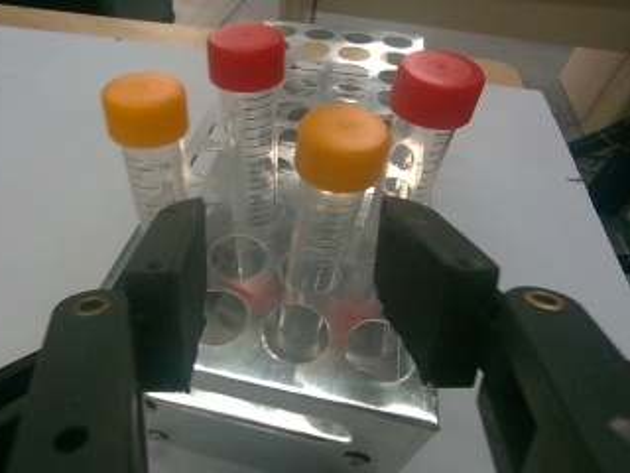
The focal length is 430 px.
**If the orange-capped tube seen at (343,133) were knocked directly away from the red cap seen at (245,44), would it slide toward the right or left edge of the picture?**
right

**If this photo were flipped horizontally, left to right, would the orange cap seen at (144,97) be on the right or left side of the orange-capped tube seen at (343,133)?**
right

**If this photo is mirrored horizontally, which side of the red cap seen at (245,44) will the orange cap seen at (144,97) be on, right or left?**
right

